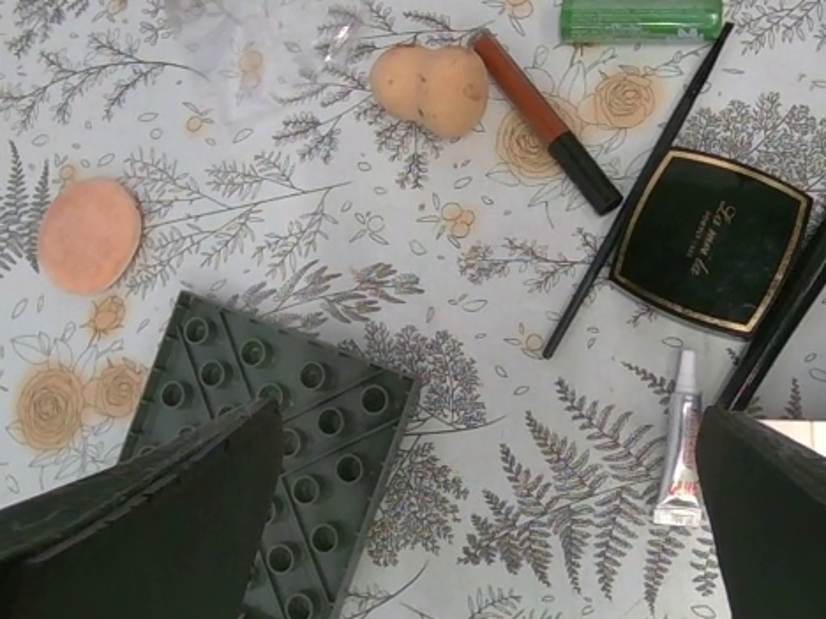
Which direction must the black square compact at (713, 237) be moved, horizontally, to be centred in the photograph? Return JSON.

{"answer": "left"}

In screen terms, is the green tube up or down from the black square compact? Return JSON.

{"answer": "up"}

Assess: is the black square compact too wide for a finger spread of 50 mm? Return JSON.

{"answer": true}

